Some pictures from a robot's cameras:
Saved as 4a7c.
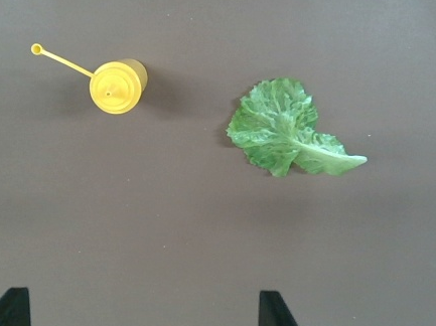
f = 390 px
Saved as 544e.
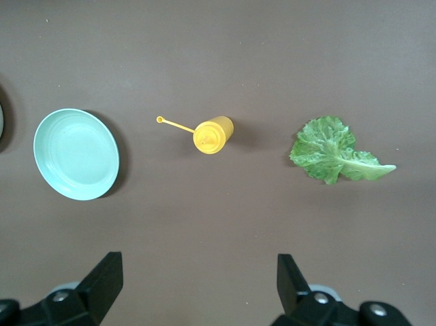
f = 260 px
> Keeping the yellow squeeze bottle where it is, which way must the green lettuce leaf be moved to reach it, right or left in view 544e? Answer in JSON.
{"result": "left"}
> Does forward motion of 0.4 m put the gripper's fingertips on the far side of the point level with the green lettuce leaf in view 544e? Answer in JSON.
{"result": true}
